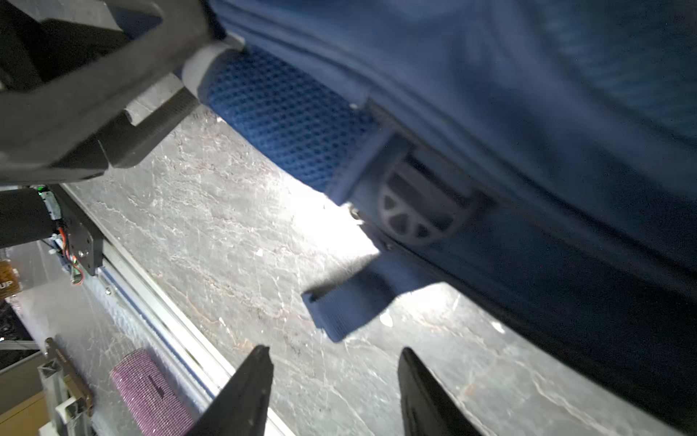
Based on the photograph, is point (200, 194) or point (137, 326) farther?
point (137, 326)

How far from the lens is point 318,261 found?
158 mm

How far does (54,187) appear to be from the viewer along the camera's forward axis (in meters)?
0.316

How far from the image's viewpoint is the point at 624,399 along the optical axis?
0.331ft

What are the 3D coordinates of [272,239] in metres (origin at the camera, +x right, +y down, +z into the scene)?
(-0.043, 0.015, 0.171)

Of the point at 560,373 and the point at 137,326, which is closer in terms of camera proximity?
the point at 560,373

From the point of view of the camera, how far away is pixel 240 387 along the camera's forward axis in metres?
0.072

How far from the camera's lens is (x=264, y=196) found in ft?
0.543

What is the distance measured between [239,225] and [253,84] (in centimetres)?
11.0

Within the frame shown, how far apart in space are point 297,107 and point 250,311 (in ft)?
0.540

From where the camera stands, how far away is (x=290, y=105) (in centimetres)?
9.5

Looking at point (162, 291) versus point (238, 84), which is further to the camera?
point (162, 291)

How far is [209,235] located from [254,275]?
52 millimetres

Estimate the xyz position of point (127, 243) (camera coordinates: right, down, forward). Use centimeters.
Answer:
(-23.1, 2.7, 27.3)

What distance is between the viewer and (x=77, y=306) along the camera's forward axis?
15.80 inches

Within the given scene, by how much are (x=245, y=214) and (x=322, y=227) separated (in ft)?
0.211

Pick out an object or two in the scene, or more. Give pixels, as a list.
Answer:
- bag (528, 113)

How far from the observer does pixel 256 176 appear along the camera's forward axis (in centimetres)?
16.5
